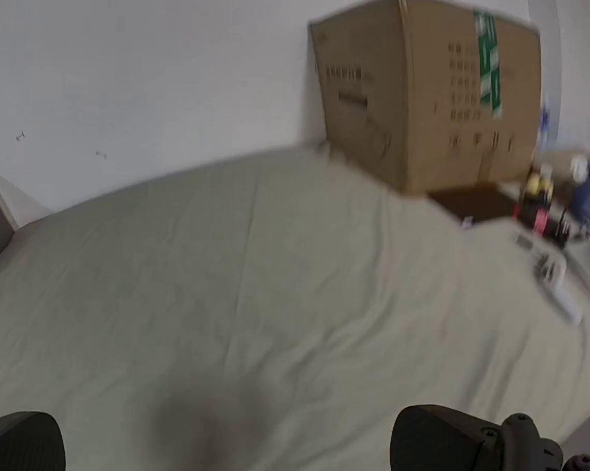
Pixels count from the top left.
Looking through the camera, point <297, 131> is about 118 cm away.
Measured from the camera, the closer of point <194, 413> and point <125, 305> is point <194, 413>.
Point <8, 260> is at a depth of 71 cm.
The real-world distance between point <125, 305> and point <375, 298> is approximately 45 cm.
